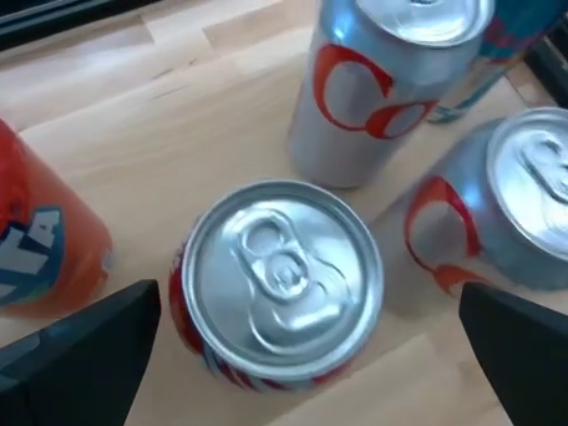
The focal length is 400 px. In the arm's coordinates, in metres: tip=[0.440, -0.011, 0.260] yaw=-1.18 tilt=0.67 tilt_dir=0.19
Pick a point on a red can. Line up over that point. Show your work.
Red can: pixel (278, 285)
Going straight down, the gripper lands at: (309, 299)
Error right in the image ≈ -0.009 m
Error up in the image ≈ 0.004 m
Image right, in the arm's axes = (cos(yaw), sin(yaw)) = (cos(-1.18), sin(-1.18)) = (0.381, -0.925)
Image up, in the arm's axes = (-sin(yaw), cos(yaw)) = (0.925, 0.381)
Move = error right × image right + error up × image up = -0.009 × (0.381, -0.925) + 0.004 × (0.925, 0.381) = (0.000, 0.010) m
Target = tip + move = (0.440, -0.011) + (0.000, 0.010) = (0.440, -0.001) m
Distance to move = √(0.000² + 0.010²) = 0.010 m
Lined up to begin with (within 0.02 m)? 0.010 < 0.02, so yes
